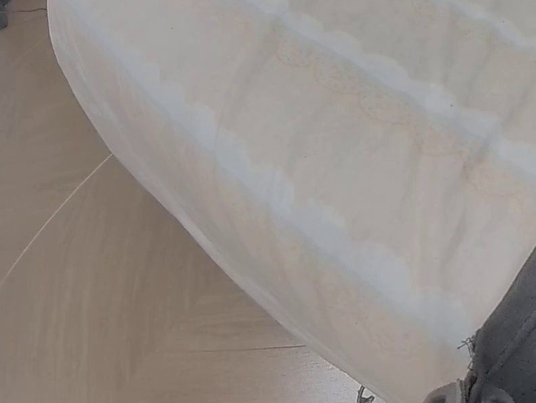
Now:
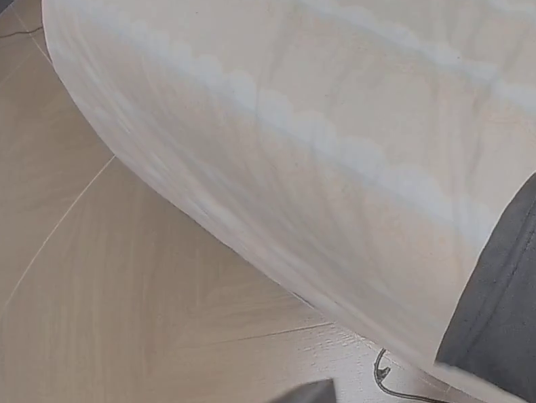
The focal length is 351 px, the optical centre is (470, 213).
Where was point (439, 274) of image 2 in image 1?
[403, 371]
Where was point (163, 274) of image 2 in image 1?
[155, 274]
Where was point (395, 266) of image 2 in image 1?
[356, 350]
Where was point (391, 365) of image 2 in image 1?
[374, 396]
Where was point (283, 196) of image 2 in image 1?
[243, 251]
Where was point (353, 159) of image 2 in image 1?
[312, 227]
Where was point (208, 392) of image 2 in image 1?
[188, 400]
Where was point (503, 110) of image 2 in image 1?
[498, 177]
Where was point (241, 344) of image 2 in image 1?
[224, 356]
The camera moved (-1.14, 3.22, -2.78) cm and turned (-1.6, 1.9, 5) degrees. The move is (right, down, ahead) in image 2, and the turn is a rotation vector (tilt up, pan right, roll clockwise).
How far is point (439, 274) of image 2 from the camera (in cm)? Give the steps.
In image 1: (403, 371)
Lens distortion: too large to triangulate
Depth ≈ 15.7 cm
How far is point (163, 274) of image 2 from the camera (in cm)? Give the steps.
In image 1: (155, 274)
Lens distortion: too large to triangulate
Depth ≈ 46.4 cm
